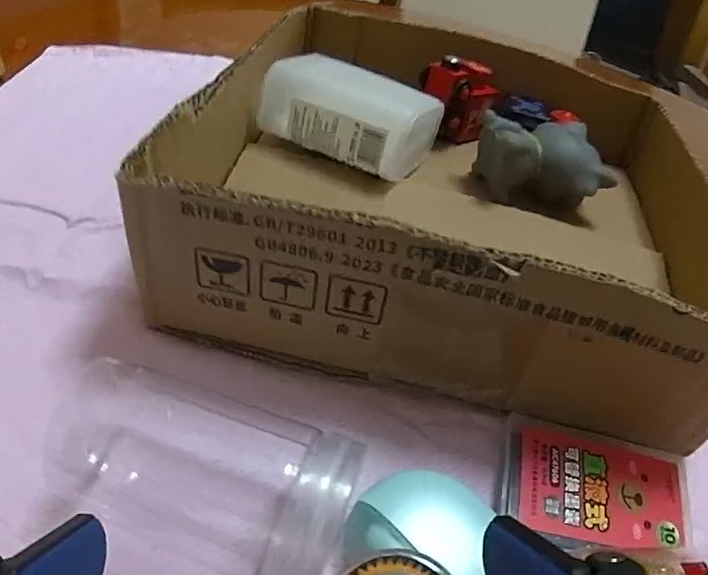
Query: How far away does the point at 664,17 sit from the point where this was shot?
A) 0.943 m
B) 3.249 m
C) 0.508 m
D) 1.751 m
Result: B
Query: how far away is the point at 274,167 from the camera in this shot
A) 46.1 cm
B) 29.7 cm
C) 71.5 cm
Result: B
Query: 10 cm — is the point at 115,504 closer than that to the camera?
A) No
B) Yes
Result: A
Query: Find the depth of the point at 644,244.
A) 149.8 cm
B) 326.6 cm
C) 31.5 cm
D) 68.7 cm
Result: C
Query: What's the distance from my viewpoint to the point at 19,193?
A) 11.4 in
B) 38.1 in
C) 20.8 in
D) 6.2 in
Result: A
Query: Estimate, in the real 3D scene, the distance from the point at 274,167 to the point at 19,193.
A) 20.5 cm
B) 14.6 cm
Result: B
